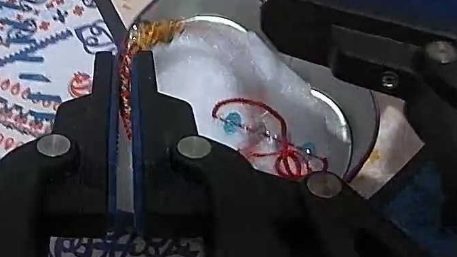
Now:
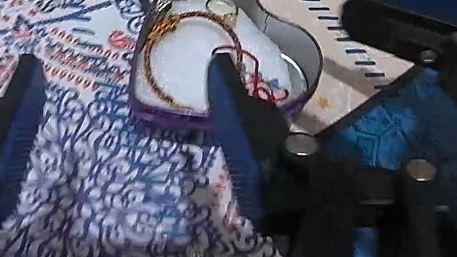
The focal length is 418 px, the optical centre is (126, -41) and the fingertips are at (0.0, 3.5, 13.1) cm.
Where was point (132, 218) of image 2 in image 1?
out of view
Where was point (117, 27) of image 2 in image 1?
[81, 68]
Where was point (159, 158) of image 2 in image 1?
out of view
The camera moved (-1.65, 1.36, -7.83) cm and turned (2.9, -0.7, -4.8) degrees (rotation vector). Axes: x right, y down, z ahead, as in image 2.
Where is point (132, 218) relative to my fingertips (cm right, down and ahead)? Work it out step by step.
Match in image 1: out of view, so can't triangulate
Depth by eye ≈ 17.1 cm
Right of the camera ≈ 0.3 cm
Down from the camera ≈ 12.3 cm
Offset = (right, down, depth) - fingertips = (0.3, 12.3, 17.1) - (0.0, 3.5, 13.1) = (0.3, 8.8, 4.0) cm
Would closing now pinch that exact spot? no
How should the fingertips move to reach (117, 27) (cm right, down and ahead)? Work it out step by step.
Match in image 1: (81, 68)
Lens distortion: small
Corrected for the turn = (81, 68) rotated by (-2.9, 0.7, 4.8) degrees = (76, 87)
Shift in y = 87 - 27 = 60 px
Pixels from centre = 87 - (-41) = 128 px
Depth = (focal length × move down - pixels from centre × move ahead) / shift = (418 × 1.36 - 128 × (-7.83)) / 60 = (568.48 - (-1002.24)) / 60 = 1570.72 / 60 = 26.2 cm
Right of the camera = (x - centre x) × depth / focal length = (117 - 126) × 26.2 / 418 = -0.6 cm
Down from the camera = (y - centre y) × depth / focal length = (27 - (-41)) × 26.2 / 418 = 4.3 cm
Offset = (right, down, depth) - fingertips = (-0.6, 4.3, 26.2) - (0.0, 3.5, 13.1) = (-0.6, 0.8, 13.1) cm
Would closing now pinch that exact spot? no
